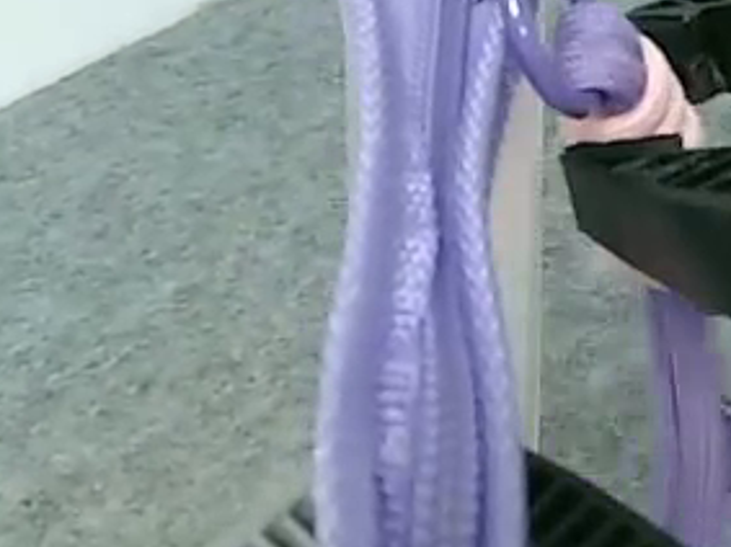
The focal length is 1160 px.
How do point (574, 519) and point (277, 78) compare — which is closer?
point (574, 519)

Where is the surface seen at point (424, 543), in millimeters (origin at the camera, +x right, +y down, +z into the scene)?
(5, 22, 95)

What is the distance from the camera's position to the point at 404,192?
0.10 m

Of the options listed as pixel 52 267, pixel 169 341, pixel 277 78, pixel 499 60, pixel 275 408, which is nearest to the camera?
pixel 499 60

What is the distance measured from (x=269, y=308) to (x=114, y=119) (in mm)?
149

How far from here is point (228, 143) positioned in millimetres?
485

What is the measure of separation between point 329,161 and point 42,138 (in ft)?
0.44

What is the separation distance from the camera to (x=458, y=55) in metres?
0.12

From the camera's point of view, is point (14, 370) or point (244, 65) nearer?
point (14, 370)

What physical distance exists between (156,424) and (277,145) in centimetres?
14.0

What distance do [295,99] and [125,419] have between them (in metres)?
0.17

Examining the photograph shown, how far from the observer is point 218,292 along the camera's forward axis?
0.42 m

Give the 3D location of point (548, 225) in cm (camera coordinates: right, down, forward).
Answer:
(6.5, -1.7, 40.9)

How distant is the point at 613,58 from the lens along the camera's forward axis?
0.14 metres

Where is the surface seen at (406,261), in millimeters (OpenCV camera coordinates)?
(4, -1, 101)

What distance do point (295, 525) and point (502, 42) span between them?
0.05 m

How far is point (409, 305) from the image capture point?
0.323 ft

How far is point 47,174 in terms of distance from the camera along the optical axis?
19.53 inches

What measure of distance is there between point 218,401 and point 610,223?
25.7cm

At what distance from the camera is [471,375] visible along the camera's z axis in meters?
0.10

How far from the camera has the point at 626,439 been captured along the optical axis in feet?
1.10

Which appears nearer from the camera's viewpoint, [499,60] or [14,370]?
[499,60]

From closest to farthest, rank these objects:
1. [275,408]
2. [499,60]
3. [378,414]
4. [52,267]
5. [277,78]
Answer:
[378,414] → [499,60] → [275,408] → [52,267] → [277,78]
